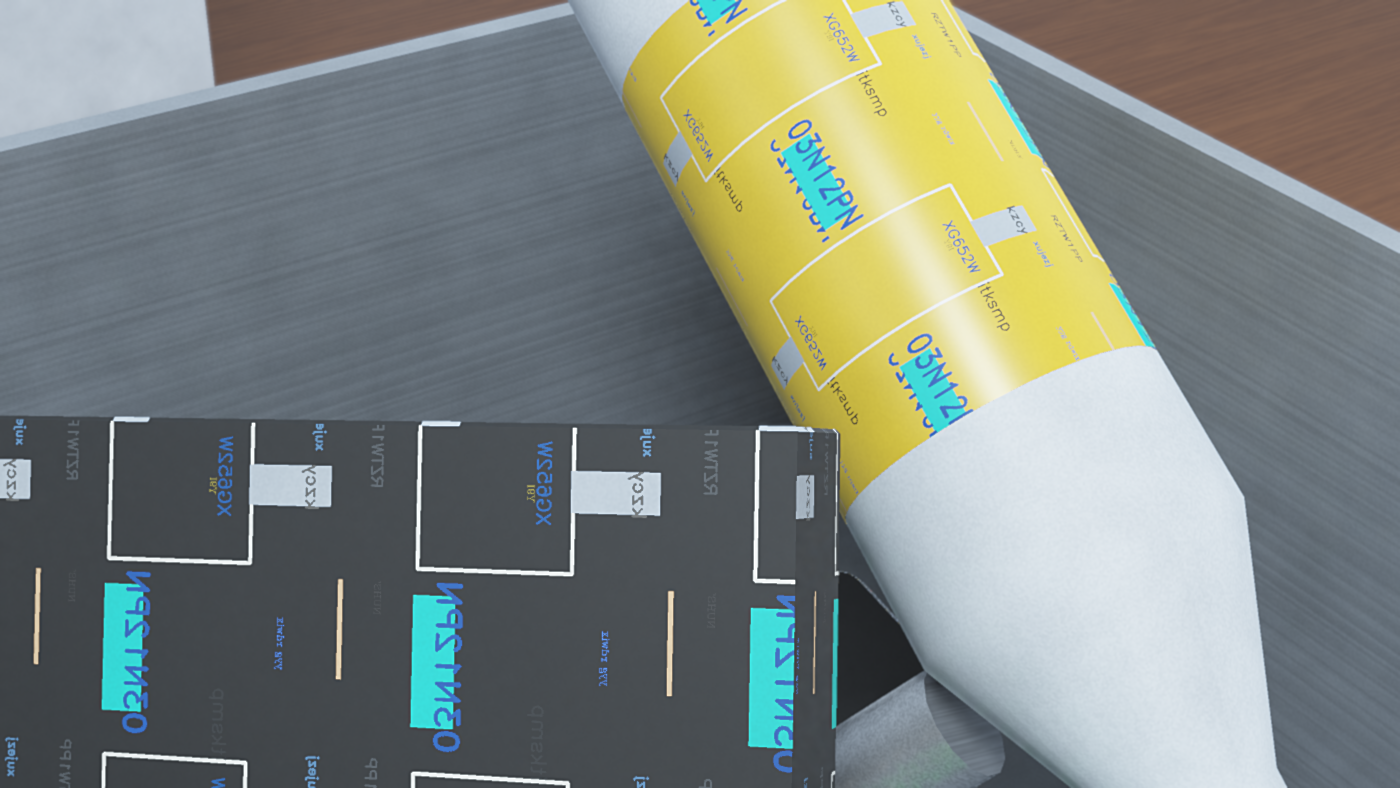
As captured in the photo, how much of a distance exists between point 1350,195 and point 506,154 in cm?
181.8

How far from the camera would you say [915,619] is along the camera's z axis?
0.459 meters

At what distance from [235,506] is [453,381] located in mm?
232

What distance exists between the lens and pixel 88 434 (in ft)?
1.406

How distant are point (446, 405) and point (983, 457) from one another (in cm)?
24.7

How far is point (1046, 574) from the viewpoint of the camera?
43.5 cm

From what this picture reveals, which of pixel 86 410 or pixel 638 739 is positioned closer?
pixel 638 739

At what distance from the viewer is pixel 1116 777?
0.444 metres

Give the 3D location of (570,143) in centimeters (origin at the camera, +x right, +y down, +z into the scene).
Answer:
(-3.7, -7.1, 63.4)

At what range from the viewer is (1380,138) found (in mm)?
2401

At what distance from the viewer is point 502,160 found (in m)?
0.623

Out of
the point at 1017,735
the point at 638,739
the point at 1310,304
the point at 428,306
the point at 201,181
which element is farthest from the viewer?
the point at 428,306

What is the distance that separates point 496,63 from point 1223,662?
0.888ft

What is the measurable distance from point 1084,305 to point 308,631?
0.169m

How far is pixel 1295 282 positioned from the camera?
0.530m

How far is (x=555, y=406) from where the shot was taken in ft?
2.217

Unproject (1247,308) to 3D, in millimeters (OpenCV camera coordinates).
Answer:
(134, -21, 547)

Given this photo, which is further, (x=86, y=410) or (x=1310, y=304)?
(x=86, y=410)

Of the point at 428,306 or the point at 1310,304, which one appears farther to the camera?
the point at 428,306

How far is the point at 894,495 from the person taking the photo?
454 mm

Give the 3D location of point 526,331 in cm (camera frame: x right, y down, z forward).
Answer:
(-5.1, -1.8, 65.6)

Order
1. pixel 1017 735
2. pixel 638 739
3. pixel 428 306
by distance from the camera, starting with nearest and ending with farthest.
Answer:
pixel 638 739 < pixel 1017 735 < pixel 428 306

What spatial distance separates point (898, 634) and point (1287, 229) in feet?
0.573
